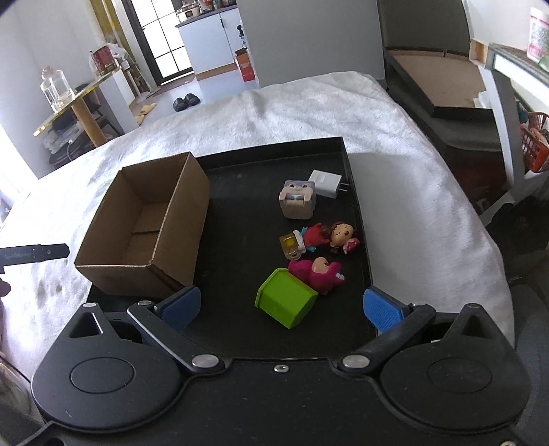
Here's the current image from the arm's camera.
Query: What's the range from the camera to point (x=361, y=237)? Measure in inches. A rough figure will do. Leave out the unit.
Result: 11
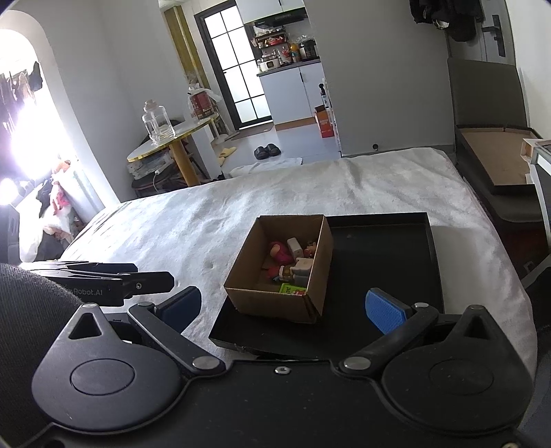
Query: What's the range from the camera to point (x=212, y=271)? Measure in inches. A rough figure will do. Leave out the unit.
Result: 22
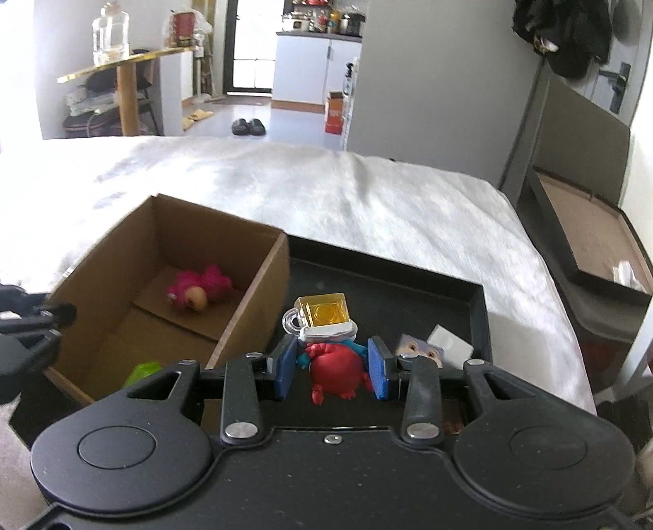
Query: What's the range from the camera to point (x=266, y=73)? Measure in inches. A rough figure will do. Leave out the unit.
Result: 101
